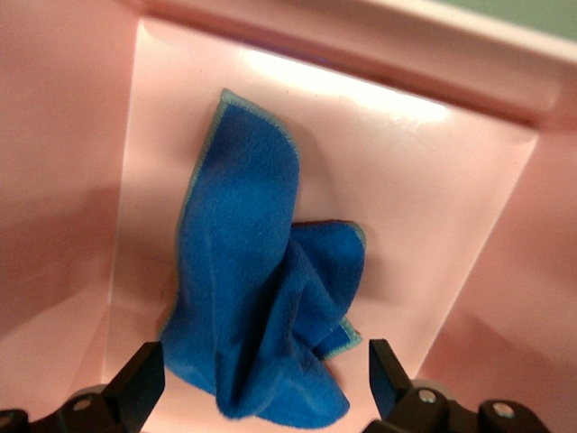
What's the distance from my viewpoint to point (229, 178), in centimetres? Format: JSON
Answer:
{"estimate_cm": 17.3}
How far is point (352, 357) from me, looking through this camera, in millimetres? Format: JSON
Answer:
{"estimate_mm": 244}
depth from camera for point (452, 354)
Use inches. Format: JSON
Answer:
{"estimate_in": 8.4}
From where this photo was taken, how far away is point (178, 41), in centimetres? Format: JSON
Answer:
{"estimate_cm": 18.2}
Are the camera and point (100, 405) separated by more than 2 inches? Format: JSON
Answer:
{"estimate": true}
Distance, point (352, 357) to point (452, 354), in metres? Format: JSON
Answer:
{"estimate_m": 0.065}
